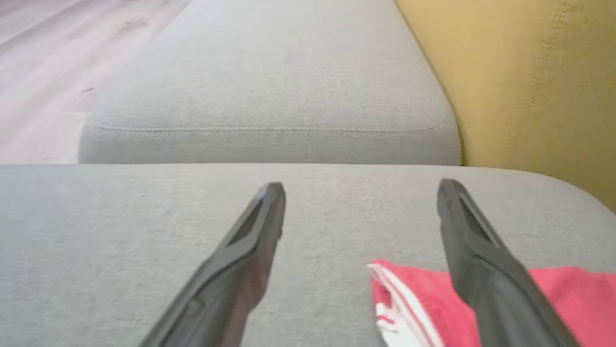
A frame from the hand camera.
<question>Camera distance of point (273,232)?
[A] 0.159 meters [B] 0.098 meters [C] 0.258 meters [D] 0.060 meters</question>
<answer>[B]</answer>
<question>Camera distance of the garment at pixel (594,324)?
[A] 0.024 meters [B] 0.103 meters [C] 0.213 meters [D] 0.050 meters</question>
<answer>[C]</answer>
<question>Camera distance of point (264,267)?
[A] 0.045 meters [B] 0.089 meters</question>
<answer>[B]</answer>
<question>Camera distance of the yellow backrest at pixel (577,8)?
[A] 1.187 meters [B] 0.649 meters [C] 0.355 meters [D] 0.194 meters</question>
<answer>[C]</answer>
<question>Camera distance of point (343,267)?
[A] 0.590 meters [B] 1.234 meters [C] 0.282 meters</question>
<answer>[C]</answer>
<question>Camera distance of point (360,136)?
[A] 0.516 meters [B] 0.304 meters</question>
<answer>[A]</answer>
